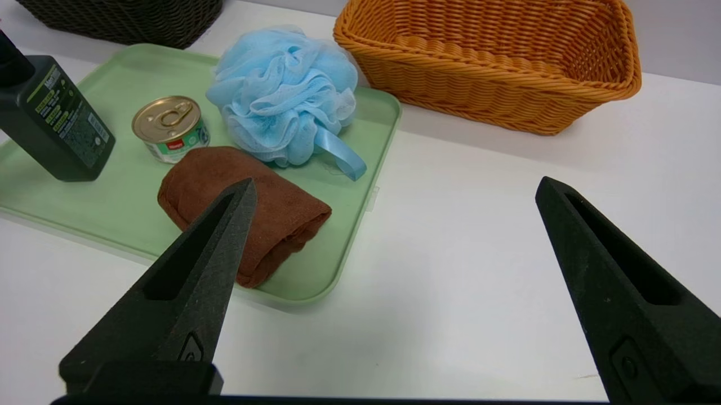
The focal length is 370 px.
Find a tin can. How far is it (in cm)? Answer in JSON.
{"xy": [169, 125], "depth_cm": 35.3}
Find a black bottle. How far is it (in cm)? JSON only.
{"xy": [51, 121], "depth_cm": 30.1}
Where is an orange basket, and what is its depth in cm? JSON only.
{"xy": [569, 49], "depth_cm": 44.2}
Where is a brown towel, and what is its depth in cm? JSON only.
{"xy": [291, 212], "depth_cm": 27.8}
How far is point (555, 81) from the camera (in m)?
0.32
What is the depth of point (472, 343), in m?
0.27
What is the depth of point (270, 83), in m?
0.28
